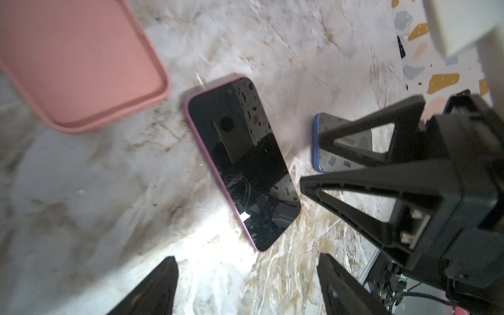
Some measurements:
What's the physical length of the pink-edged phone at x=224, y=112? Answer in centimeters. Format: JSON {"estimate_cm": 14.7}
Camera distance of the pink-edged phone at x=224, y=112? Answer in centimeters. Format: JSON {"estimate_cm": 15.3}
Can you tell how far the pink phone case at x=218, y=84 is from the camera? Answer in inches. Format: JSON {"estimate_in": 6.3}
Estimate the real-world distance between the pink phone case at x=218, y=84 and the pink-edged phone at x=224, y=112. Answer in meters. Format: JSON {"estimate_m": 0.027}
